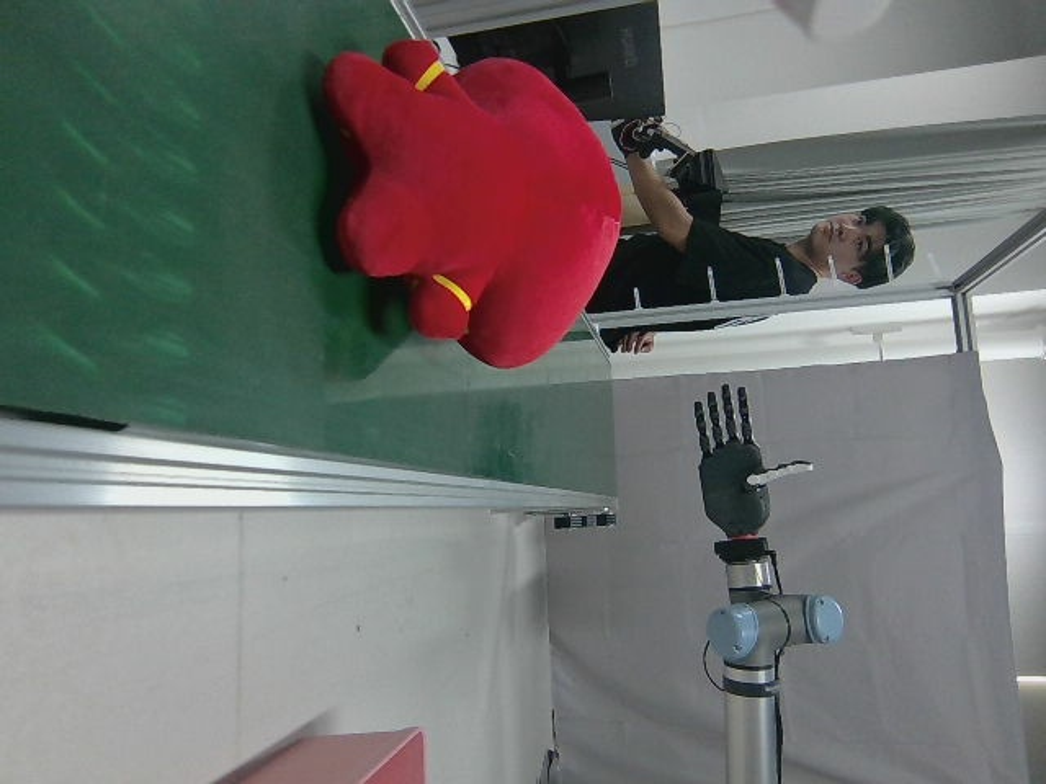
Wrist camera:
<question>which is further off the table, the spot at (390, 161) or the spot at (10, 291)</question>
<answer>the spot at (390, 161)</answer>
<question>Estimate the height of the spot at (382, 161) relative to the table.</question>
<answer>roughly 2.3 centimeters</answer>
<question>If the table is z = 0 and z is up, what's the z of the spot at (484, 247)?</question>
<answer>roughly 5.3 centimeters</answer>
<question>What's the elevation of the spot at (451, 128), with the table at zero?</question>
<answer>roughly 4.9 centimeters</answer>
